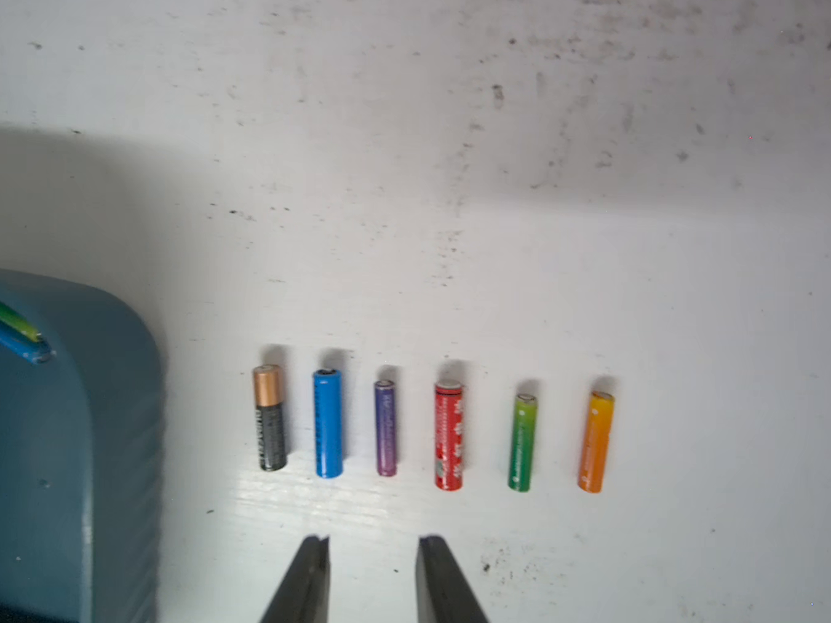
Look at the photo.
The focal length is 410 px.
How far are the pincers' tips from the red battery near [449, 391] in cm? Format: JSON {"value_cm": 10.2}
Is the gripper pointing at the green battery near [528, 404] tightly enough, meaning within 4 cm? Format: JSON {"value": false}
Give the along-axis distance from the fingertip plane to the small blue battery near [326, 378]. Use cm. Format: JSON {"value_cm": 10.0}
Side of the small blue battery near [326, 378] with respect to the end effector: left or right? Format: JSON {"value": "left"}
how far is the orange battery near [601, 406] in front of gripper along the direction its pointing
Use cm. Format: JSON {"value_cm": 8.8}
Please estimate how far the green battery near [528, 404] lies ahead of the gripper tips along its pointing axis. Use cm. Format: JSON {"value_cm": 9.0}
